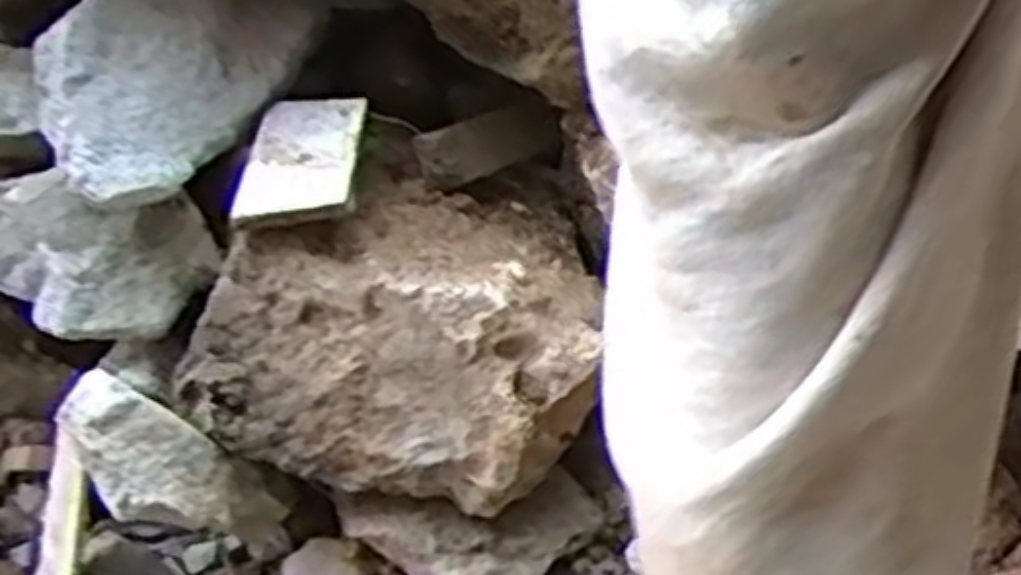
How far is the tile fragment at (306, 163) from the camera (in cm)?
50.7
